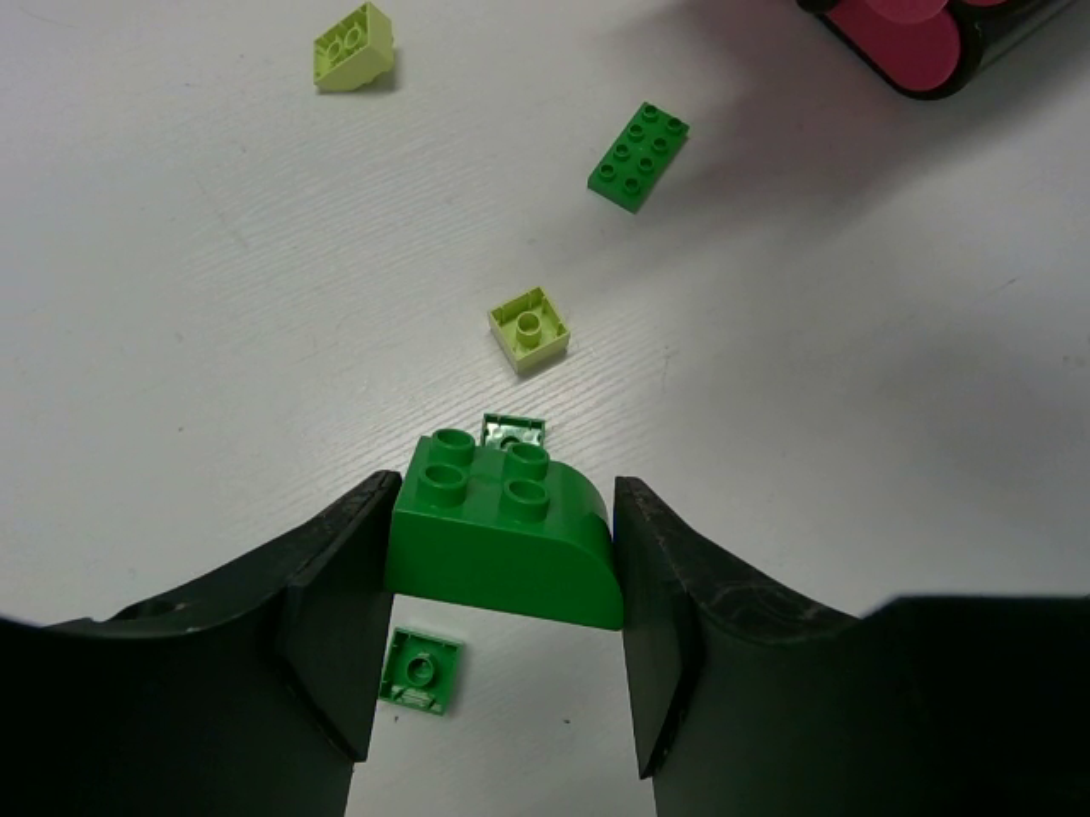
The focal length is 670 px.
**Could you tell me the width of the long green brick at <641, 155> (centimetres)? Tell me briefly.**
I'd estimate 3.2cm.

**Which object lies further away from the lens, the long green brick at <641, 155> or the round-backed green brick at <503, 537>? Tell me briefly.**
I think the long green brick.

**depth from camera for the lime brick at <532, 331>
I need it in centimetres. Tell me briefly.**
The camera is 35.6cm from the lime brick at <532, 331>.

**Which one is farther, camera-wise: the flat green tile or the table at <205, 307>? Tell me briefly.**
The table is further away.

